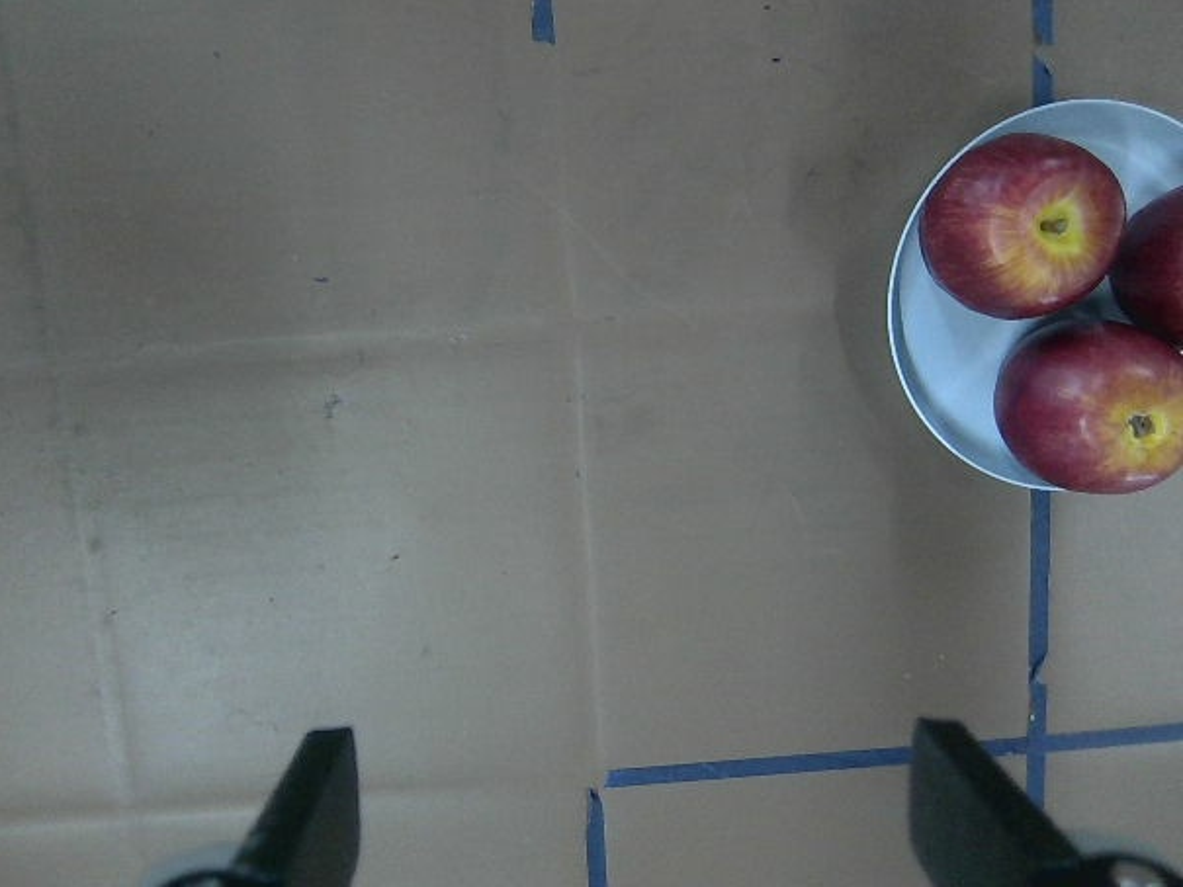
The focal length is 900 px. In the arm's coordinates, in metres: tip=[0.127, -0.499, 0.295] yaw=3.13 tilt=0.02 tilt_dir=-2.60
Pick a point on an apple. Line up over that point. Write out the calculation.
Apple: pixel (1023, 217)
Where the gripper would land: (580, 484)
Error right in the image ≈ 0.182 m
Error up in the image ≈ 0.119 m
Image right, in the arm's axes = (cos(yaw), sin(yaw)) = (cos(3.13), sin(3.13)) = (-1.000, 0.012)
Image up, in the arm's axes = (-sin(yaw), cos(yaw)) = (-0.012, -1.000)
Move = error right × image right + error up × image up = 0.182 × (-1.000, 0.012) + 0.119 × (-0.012, -1.000) = (-0.183, -0.117) m
New position = tip + move = (0.127, -0.499) + (-0.183, -0.117) = (-0.056, -0.616) m
Distance to move = √((-0.183)² + (-0.117)²) = 0.217 m
Already lined up (within 0.02 m)? 0.217 ≥ 0.02, so no
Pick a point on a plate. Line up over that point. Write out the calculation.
Plate: pixel (951, 348)
Where the gripper would land: (580, 484)
Error right in the image ≈ 0.182 m
Error up in the image ≈ 0.064 m
Image right, in the arm's axes = (cos(yaw), sin(yaw)) = (cos(3.13), sin(3.13)) = (-1.000, 0.012)
Image up, in the arm's axes = (-sin(yaw), cos(yaw)) = (-0.012, -1.000)
Move = error right × image right + error up × image up = 0.182 × (-1.000, 0.012) + 0.064 × (-0.012, -1.000) = (-0.183, -0.062) m
New position = tip + move = (0.127, -0.499) + (-0.183, -0.062) = (-0.056, -0.561) m
Distance to move = √((-0.183)² + (-0.062)²) = 0.193 m
Already lined up (within 0.02 m)? 0.193 ≥ 0.02, so no
